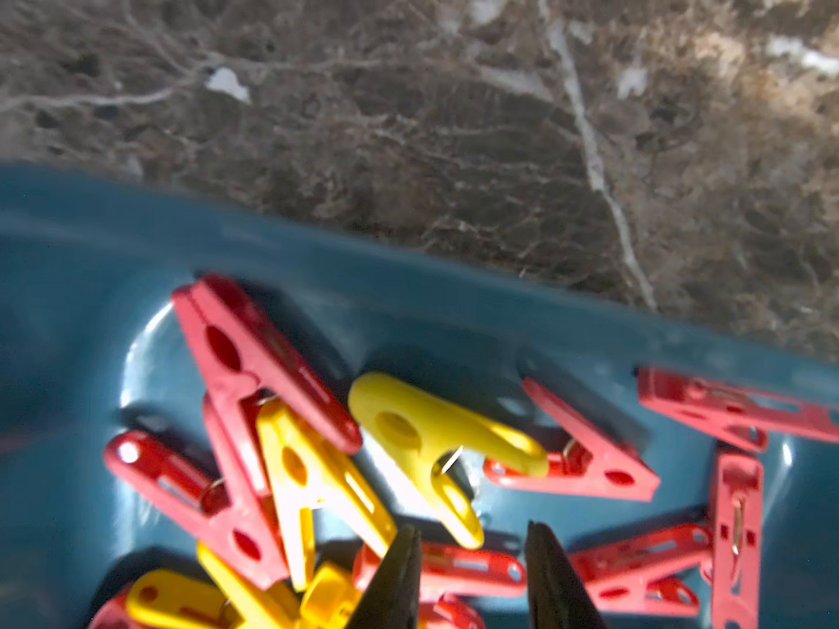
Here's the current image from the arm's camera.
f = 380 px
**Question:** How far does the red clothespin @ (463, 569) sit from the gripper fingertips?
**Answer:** Looks like 1.4 in.

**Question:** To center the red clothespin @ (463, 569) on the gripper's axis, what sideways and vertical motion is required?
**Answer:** You'd move 0.1 in to the left and 1.3 in down.

